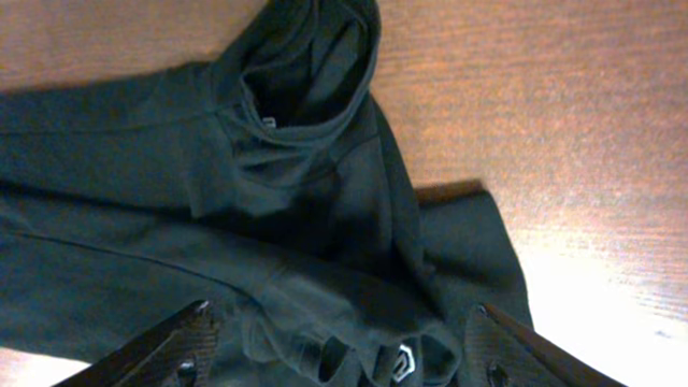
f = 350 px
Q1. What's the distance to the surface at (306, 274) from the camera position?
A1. Around 23.7 cm.

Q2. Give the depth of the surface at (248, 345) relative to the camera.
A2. Roughly 26.8 cm.

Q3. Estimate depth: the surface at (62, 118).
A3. The camera is 31.2 cm from the surface at (62, 118).

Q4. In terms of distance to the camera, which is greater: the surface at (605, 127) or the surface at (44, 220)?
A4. The surface at (44, 220) is further.

